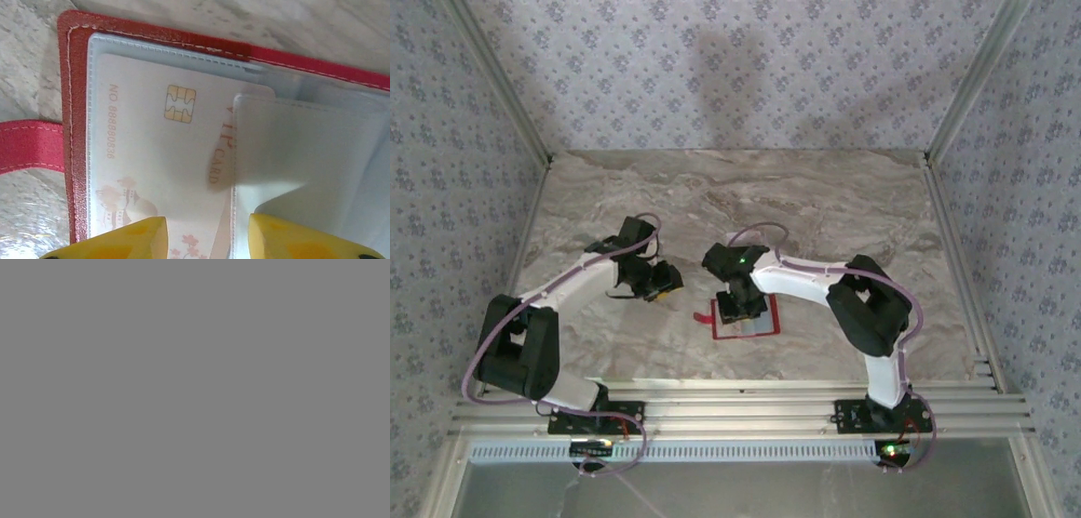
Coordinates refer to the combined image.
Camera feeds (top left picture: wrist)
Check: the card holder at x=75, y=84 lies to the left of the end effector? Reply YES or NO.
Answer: YES
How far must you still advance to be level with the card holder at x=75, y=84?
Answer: 1.6 centimeters
